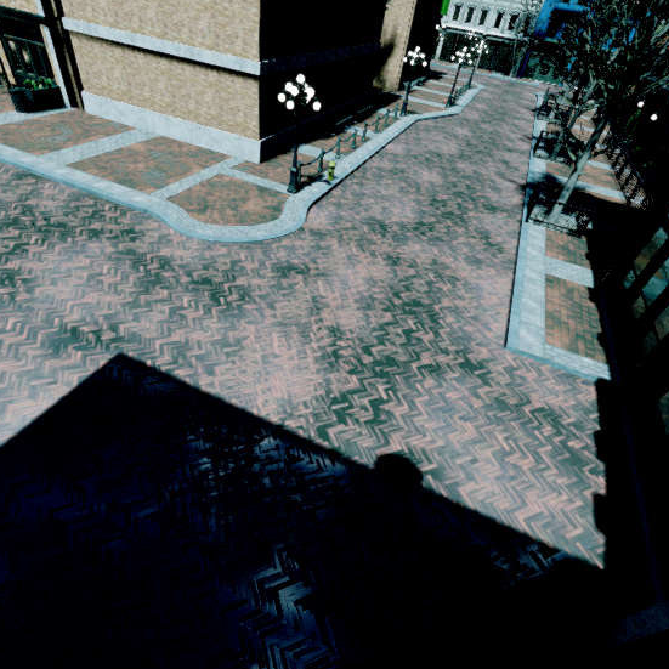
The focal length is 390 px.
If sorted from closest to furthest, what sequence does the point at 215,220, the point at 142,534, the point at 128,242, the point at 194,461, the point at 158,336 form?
1. the point at 142,534
2. the point at 194,461
3. the point at 158,336
4. the point at 128,242
5. the point at 215,220

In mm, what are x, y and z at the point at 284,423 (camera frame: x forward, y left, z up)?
(7204, 935, -1654)

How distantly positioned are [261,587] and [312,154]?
17.2 m

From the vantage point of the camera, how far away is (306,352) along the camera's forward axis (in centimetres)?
864

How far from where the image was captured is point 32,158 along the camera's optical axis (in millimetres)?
13696

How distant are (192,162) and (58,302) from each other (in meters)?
9.16

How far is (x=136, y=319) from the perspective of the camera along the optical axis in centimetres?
865

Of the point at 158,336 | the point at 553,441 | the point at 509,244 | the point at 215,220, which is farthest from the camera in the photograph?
the point at 509,244

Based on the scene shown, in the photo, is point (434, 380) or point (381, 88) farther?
point (381, 88)

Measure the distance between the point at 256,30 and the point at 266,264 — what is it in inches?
348

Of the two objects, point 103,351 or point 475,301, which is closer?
point 103,351

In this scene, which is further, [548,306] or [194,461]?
[548,306]

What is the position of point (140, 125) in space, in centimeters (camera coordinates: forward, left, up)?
(1740, 878, 942)

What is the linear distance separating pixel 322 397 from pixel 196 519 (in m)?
3.11

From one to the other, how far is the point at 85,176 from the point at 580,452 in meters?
16.4

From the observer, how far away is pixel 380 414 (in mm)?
7668

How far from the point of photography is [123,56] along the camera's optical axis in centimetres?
1588

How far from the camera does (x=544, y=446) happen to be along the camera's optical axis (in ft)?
25.2

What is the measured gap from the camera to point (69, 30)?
16134 mm

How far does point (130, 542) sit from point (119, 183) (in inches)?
477

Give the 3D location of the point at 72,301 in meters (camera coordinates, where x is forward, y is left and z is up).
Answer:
(8.79, 6.04, 0.75)

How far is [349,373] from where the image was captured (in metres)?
8.36

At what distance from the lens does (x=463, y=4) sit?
1845 inches
